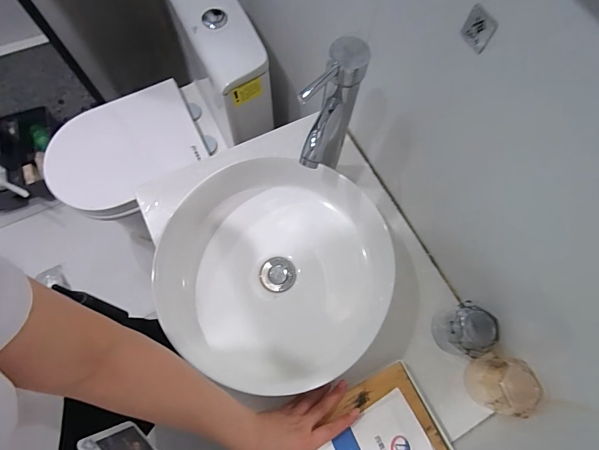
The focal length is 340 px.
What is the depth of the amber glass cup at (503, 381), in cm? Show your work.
Edge pixels: (465, 384), (541, 385)
True size ≈ 11.8 cm
Size in pixels = sqrt((541 - 465)^2 + (385 - 384)^2) = 76 px
Depth = focal length * true size / size in pixels = 340 * 11.8 / 76 = 52.8 cm
